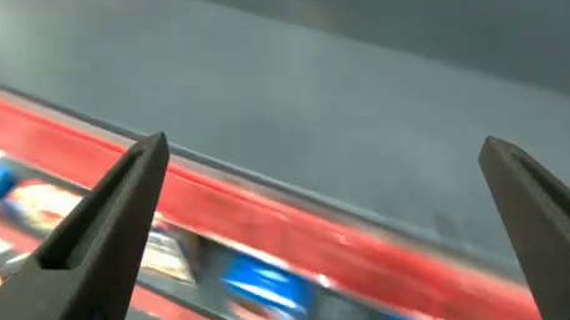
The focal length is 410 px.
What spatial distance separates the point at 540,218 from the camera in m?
0.090

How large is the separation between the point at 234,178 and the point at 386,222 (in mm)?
81

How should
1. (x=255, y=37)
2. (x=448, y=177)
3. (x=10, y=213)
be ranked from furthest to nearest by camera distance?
(x=10, y=213)
(x=255, y=37)
(x=448, y=177)

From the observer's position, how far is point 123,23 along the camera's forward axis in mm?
292

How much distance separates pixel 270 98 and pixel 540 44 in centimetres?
18.8

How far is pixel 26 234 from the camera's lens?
563 mm

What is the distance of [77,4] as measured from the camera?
12.07 inches

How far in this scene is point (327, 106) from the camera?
24.0 centimetres

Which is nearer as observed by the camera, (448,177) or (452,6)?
(448,177)

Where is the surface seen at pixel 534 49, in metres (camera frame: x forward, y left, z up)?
(0.265, -0.167, 0.074)

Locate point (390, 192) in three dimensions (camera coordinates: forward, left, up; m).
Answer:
(0.205, -0.054, -0.016)

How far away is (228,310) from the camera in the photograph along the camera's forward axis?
0.557 m

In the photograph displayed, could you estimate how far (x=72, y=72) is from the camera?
26.3cm

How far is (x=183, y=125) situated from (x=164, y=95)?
0.092ft

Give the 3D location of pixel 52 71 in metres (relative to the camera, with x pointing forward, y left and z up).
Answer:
(0.265, 0.149, 0.057)

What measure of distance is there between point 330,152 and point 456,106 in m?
0.084

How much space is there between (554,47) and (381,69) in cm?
12.0

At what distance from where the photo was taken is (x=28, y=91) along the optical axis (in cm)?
25.6

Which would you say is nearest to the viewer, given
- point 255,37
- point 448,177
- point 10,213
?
point 448,177

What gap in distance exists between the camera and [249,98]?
0.807 ft

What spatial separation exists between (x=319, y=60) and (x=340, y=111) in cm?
4.6

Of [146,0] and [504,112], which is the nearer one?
[504,112]

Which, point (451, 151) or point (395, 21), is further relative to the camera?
point (395, 21)
